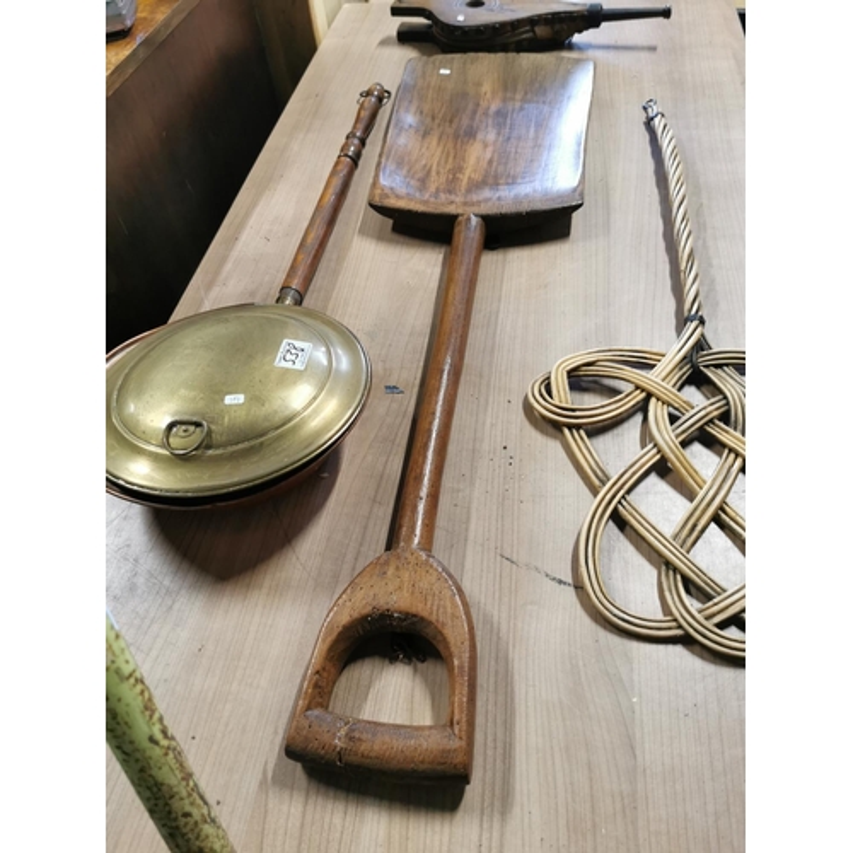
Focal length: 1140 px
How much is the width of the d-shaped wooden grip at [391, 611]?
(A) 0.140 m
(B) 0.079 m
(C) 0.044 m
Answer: (A) 0.140 m
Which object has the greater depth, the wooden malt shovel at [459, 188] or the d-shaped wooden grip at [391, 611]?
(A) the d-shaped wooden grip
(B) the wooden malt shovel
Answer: (B) the wooden malt shovel
